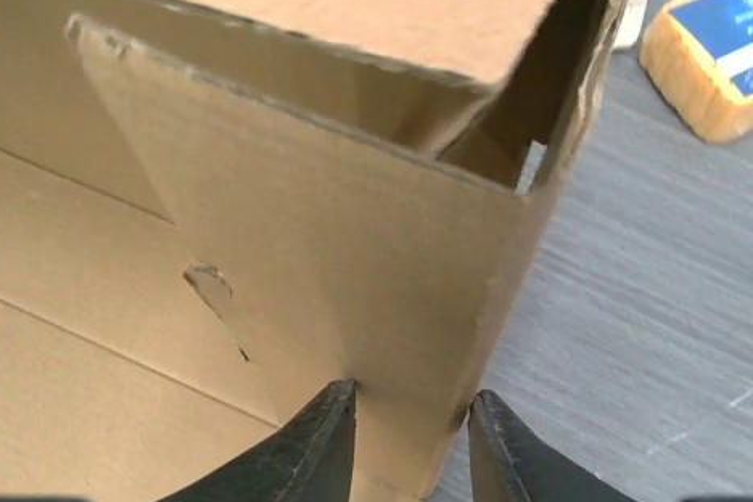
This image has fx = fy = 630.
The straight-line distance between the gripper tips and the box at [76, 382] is 6.2 inches.
